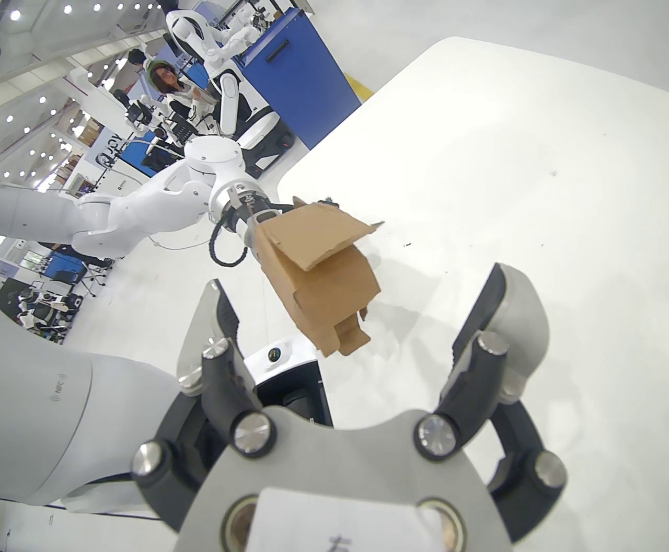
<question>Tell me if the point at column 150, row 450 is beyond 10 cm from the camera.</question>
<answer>no</answer>
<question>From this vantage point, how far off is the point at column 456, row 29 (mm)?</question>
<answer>1868 mm</answer>
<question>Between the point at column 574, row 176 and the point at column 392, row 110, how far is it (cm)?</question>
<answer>40.9 cm</answer>
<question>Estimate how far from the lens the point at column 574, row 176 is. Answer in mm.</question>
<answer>302 mm</answer>
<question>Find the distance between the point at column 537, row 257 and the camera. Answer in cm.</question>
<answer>28.7 cm</answer>
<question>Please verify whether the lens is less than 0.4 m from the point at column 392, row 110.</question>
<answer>no</answer>
